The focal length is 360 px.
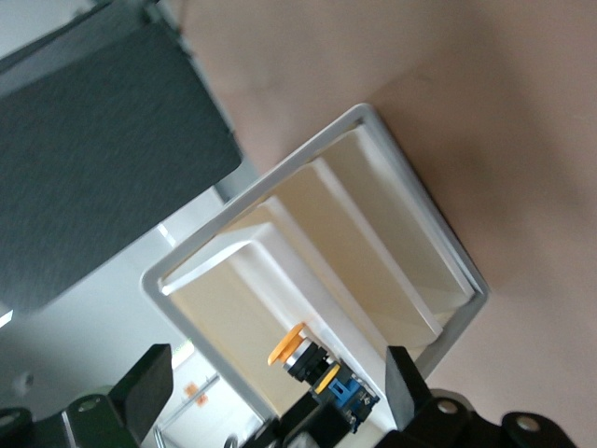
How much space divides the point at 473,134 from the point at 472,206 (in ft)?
0.28

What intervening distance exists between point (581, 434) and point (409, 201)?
404 mm

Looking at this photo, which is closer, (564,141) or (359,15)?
(564,141)

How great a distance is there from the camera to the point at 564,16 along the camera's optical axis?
217 millimetres

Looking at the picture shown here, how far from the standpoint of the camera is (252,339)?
0.34m

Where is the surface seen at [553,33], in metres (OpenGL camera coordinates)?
(0.159, 0.123, -0.226)

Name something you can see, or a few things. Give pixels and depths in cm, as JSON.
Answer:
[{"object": "yellow button", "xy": [317, 359], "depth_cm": 25.9}]

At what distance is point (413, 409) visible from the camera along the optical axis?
114 millimetres

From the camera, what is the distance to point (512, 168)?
1.013ft

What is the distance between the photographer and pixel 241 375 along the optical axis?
32.9 cm

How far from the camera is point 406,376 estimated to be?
0.407 ft

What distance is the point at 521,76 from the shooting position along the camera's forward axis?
256mm

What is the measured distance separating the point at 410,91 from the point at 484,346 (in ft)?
1.30

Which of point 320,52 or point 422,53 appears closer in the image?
point 422,53

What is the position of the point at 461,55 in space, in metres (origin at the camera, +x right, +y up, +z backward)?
(0.125, 0.135, -0.281)

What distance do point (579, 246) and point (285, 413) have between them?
281 millimetres

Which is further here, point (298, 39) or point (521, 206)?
point (298, 39)

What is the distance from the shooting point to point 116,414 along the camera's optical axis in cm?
10.0
